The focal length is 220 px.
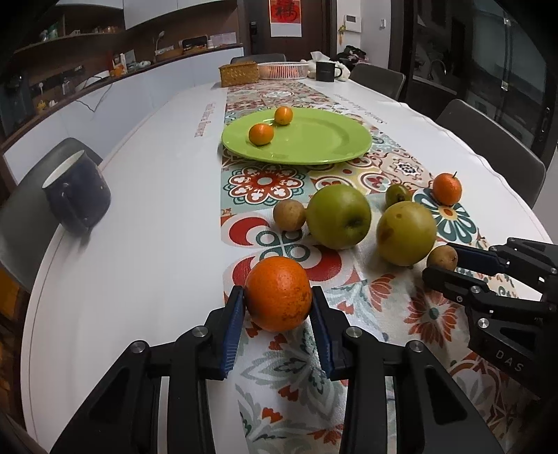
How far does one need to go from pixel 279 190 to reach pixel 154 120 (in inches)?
21.23

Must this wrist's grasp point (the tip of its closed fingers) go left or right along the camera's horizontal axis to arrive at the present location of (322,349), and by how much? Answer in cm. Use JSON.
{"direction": "right", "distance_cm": 1.9}

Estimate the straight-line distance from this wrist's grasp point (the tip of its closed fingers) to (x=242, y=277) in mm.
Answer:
35

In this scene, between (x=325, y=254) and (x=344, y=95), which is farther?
(x=344, y=95)

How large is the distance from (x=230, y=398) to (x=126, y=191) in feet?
0.929

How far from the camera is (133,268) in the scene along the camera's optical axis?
161 millimetres

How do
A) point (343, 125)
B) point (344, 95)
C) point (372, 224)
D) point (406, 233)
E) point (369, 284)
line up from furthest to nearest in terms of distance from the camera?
1. point (344, 95)
2. point (343, 125)
3. point (372, 224)
4. point (369, 284)
5. point (406, 233)

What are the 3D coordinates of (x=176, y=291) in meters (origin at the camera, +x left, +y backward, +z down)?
(0.075, -0.147, 0.041)

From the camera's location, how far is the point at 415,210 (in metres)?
0.126

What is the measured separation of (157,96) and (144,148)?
1.709 meters

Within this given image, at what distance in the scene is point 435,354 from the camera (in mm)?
102

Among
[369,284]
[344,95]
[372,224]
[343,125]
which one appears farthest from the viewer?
[344,95]

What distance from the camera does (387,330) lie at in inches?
4.74

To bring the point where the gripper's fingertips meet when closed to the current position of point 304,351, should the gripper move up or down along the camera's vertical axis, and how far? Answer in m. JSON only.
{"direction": "down", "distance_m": 0.035}

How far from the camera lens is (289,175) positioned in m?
0.235

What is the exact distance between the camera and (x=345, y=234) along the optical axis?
142mm

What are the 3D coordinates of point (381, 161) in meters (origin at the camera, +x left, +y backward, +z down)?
(-0.144, -0.258, -0.104)

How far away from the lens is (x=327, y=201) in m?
0.140

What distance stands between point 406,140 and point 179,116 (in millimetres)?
534

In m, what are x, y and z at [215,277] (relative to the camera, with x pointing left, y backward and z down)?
(0.046, -0.155, 0.030)

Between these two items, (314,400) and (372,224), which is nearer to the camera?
(314,400)

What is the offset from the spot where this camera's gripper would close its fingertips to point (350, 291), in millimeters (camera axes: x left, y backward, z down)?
(-52, -12, 3)

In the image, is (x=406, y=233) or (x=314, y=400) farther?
(x=406, y=233)

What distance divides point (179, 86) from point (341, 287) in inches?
80.61

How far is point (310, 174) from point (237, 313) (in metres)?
0.186

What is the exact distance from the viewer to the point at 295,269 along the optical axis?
0.107m

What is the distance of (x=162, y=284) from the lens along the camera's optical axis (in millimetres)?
151
